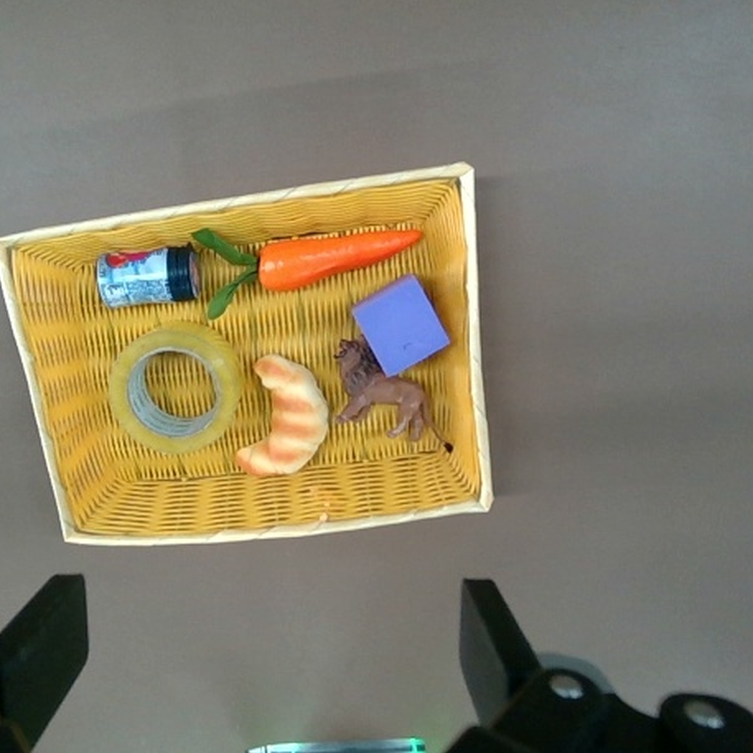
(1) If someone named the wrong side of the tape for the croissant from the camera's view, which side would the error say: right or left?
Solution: Left.
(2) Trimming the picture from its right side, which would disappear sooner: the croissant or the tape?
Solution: The croissant.
